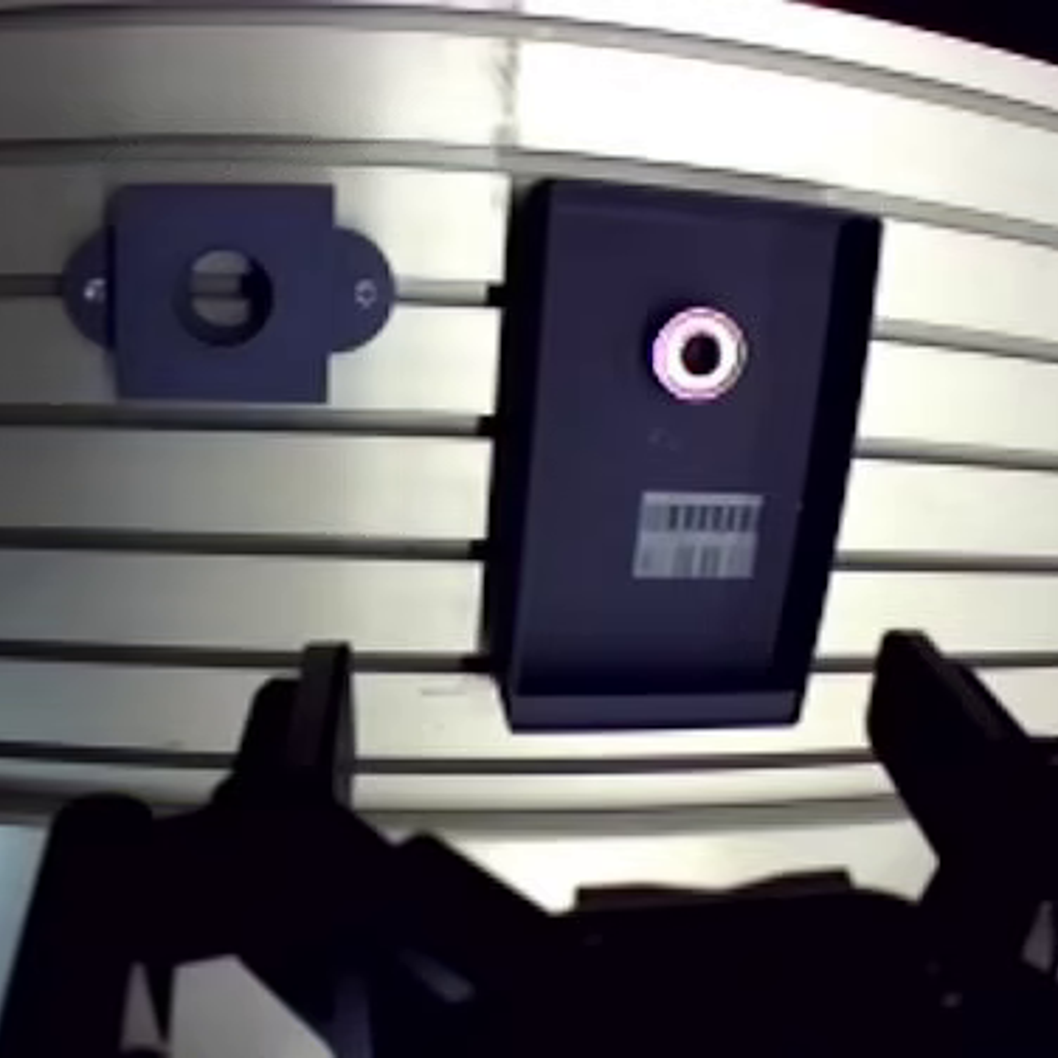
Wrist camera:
Q: Quick check: width of the white barcode label at (702, 536)?
[A] 23 mm
[B] 35 mm
A: [B]
Q: narrower than 200 mm, the dark rectangular tray at (581, 606)?
[A] Yes
[B] No
A: [A]
Q: What distance is the dark rectangular tray at (581, 606) from the camera at?
[A] 428 mm
[B] 677 mm
A: [A]
Q: Tell me the distance between the camera and the dark blue housing at (226, 291).
[A] 764 mm
[B] 373 mm
[C] 534 mm
[D] 1094 mm
A: [B]
Q: How far does the white barcode label at (702, 536) lie from the point of view of this shot?
[A] 106 mm
[B] 211 mm
[C] 421 mm
[D] 53 mm
A: [C]
Q: dist the white barcode label at (702, 536) to the dark blue housing at (226, 291)?
[A] 50 mm
[B] 206 mm
[C] 129 mm
[D] 80 mm
A: [B]
